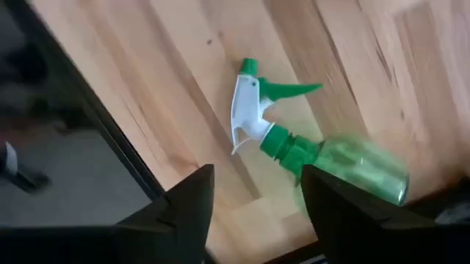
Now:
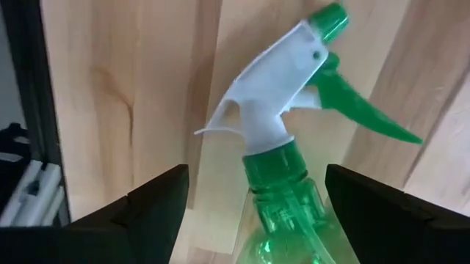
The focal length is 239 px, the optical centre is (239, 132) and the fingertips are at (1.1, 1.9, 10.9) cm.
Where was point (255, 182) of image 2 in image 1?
[272, 154]
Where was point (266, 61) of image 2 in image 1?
[237, 101]
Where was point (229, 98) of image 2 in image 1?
[234, 127]
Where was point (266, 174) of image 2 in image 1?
[273, 146]
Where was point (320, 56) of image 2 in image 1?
[256, 83]
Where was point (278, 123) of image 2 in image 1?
[262, 121]
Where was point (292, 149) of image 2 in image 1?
[276, 127]
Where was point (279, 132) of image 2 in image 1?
[265, 125]
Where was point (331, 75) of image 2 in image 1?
[267, 86]
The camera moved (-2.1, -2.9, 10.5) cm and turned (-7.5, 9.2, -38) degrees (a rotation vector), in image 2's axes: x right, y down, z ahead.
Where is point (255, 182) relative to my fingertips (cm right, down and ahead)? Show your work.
In image 1: (272, 154)
Lens distortion: small
Corrected for the turn = (272, 154) rotated by (7.5, -9.2, 38) degrees = (226, 128)
Disparity in y = 128 - 182 = -54 px
Pixels from centre = 128 - 132 = -4 px
Depth = (focal length * move down - pixels from centre * move ahead) / disparity = (239 * (-2.9) - (-4) * 10.5) / (-54) = (-693.1 - (-42)) / (-54) = -651.1 / (-54) = 12.1 cm
Right of the camera = (x - centre x) * depth / focal length = (255 - 239) * 12.1 / 239 = 0.8 cm
Down from the camera = (y - centre y) * depth / focal length = (182 - 132) * 12.1 / 239 = 2.5 cm
Offset = (right, down, depth) - fingertips = (0.8, 2.5, 12.1) - (1.1, 1.9, 10.9) = (-0.3, 0.6, 1.2) cm
Between the fingers? maybe
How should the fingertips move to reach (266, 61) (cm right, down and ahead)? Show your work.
In image 1: (237, 101)
Lens distortion: small
Corrected for the turn = (237, 101) rotated by (7.5, -9.2, 38) degrees = (231, 63)
Disparity in x = 231 - 266 = -35 px
Pixels from centre = 231 - 239 = -8 px
Depth = (focal length * move right - pixels from centre * move ahead) / disparity = (239 * (-2.1) - (-8) * 10.5) / (-35) = (-501.9 - (-84)) / (-35) = -417.9 / (-35) = 11.9 cm
Right of the camera = (x - centre x) * depth / focal length = (266 - 239) * 11.9 / 239 = 1.3 cm
Down from the camera = (y - centre y) * depth / focal length = (61 - 132) * 11.9 / 239 = -3.5 cm
Offset = (right, down, depth) - fingertips = (1.3, -3.5, 11.9) - (1.1, 1.9, 10.9) = (0.2, -5.4, 1.0) cm
Between the fingers? no
